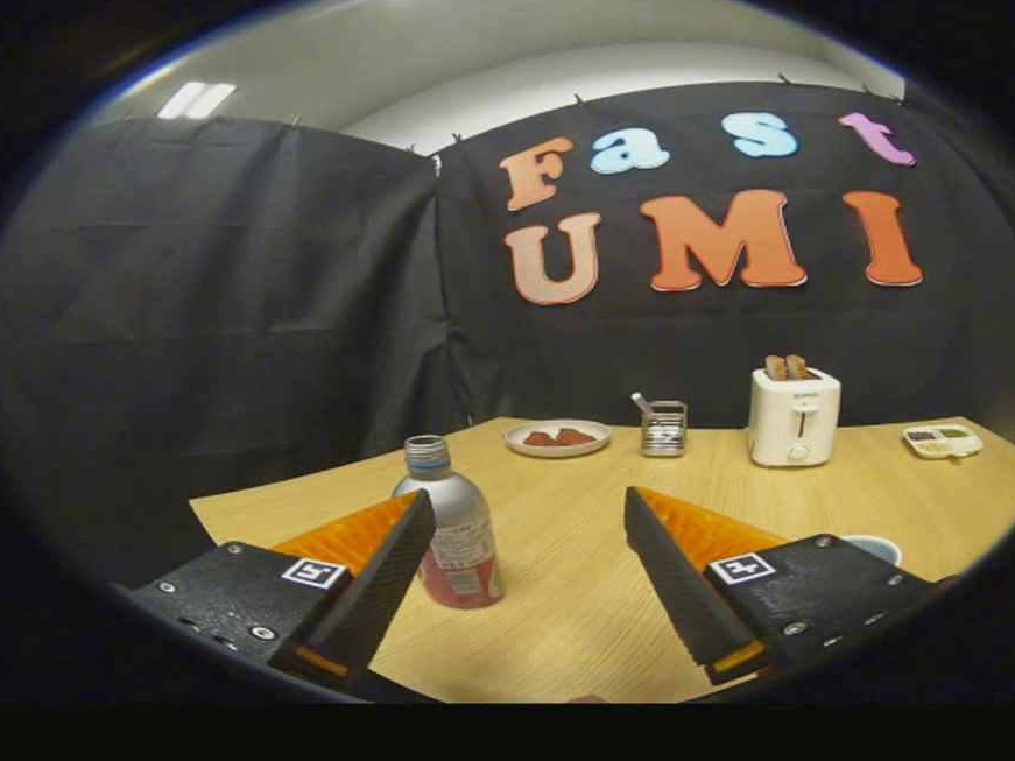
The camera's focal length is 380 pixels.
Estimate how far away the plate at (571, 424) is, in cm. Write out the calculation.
Real span: about 22.9 cm
Edges: (504, 438), (608, 438)
Apparent span = 608 - 504 = 104 px
Depth = focal length * real span / apparent span = 380 * 22.9 / 104 = 83.7 cm
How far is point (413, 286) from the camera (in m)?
1.36
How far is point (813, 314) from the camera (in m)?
0.69
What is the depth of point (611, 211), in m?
1.02
